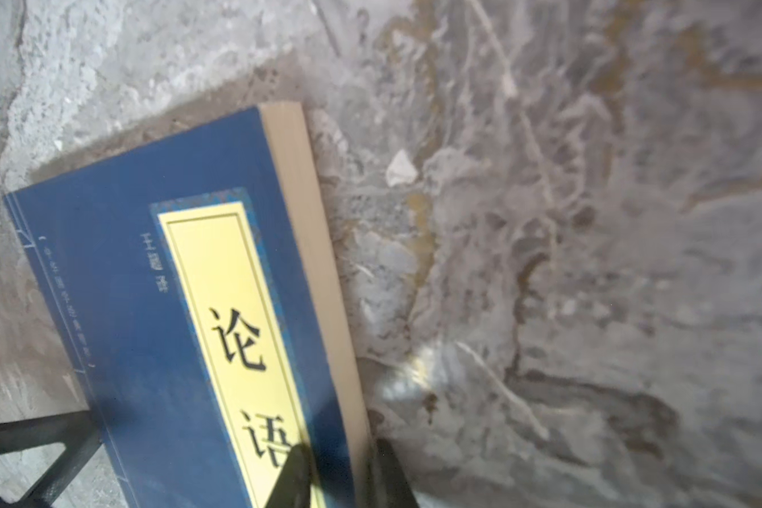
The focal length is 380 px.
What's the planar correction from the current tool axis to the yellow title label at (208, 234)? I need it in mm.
left by 31 mm, up by 52 mm
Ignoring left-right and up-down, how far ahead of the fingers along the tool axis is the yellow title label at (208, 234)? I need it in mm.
approx. 14 mm
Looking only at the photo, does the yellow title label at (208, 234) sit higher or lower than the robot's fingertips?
higher
